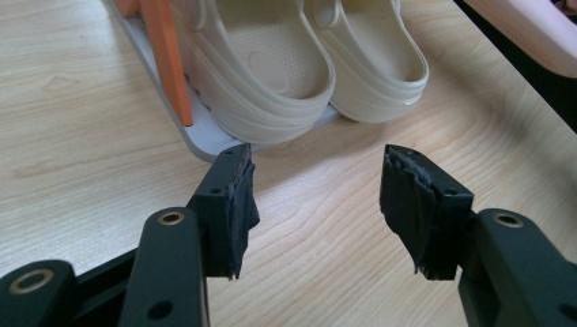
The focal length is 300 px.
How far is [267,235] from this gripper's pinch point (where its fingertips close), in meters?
0.11

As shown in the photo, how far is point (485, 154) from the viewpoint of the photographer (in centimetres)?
34.2

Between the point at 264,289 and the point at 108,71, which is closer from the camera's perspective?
the point at 264,289

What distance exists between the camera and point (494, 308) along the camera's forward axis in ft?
0.21

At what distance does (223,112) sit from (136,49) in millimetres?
95

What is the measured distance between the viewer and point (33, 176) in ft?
0.56

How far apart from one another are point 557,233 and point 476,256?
36.1 centimetres

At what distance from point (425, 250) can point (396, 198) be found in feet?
0.07

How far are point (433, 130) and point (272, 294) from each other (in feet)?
0.83

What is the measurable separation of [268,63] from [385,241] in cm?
16.7

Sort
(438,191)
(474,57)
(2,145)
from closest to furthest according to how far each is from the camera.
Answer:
(438,191) → (2,145) → (474,57)

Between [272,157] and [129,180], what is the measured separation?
0.10 metres

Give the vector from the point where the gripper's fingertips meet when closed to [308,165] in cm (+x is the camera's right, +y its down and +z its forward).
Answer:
(0.6, 0.0, 13.2)

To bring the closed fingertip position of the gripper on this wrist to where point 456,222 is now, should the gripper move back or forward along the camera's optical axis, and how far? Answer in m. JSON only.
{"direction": "back", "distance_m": 0.037}

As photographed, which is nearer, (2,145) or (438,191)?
(438,191)

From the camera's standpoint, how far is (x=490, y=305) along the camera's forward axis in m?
0.07

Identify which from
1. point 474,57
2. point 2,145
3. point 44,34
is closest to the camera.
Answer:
point 2,145

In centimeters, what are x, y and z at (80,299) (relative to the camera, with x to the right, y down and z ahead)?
(-4.3, 2.8, 6.1)

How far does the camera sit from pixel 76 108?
7.71 inches

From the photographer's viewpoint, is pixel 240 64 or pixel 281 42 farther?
pixel 281 42

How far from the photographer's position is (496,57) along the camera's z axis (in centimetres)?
48.0

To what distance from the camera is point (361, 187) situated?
0.25 meters

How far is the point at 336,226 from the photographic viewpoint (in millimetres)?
227

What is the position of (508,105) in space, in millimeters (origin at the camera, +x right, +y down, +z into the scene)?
(314, -83, 419)

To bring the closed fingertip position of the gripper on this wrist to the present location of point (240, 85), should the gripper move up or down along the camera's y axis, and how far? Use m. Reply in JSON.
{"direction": "up", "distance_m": 0.051}

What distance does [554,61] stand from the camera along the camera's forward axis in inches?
12.13

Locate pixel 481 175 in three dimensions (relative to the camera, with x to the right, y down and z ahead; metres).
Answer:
(0.211, 0.012, 0.322)
